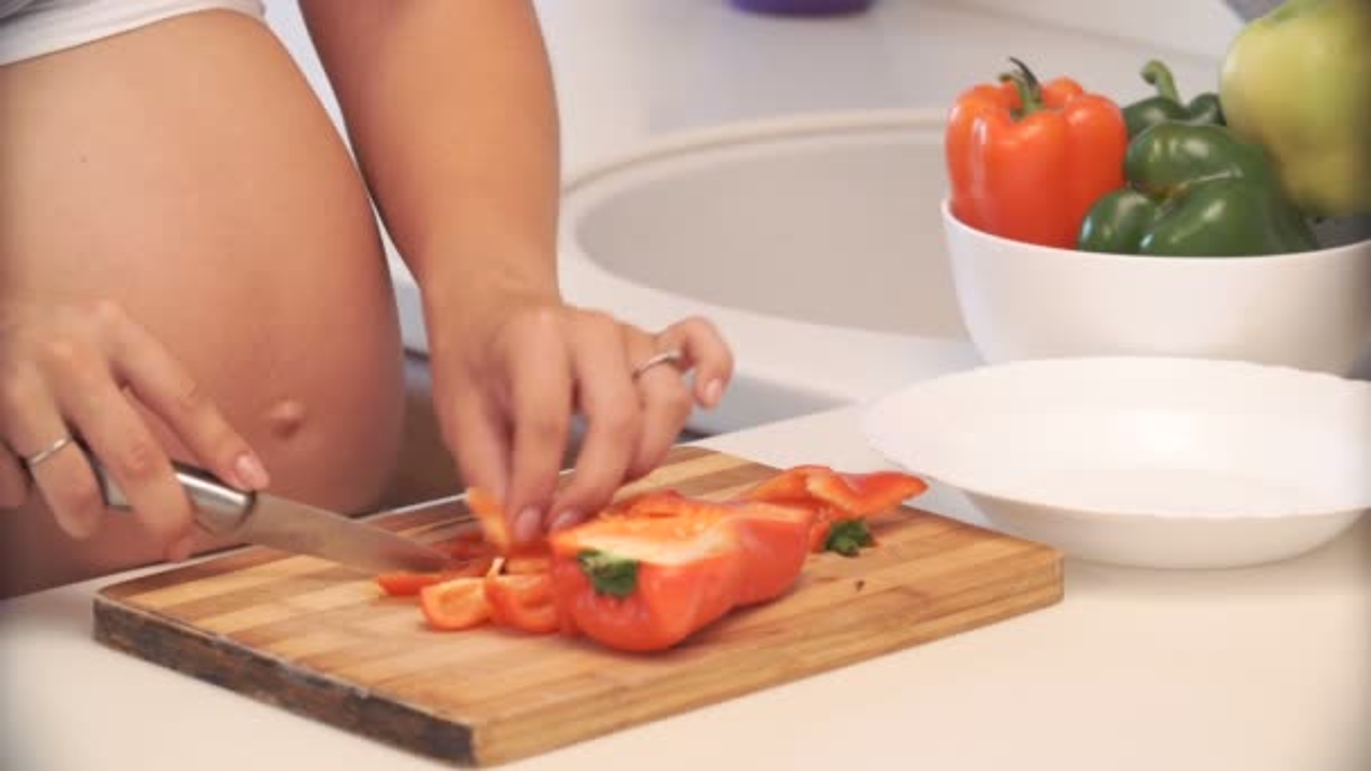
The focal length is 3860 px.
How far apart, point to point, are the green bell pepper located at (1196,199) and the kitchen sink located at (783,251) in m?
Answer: 0.69 m.
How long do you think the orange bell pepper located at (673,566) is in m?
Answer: 0.09 m.
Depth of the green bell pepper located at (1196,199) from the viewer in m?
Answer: 1.60 m.
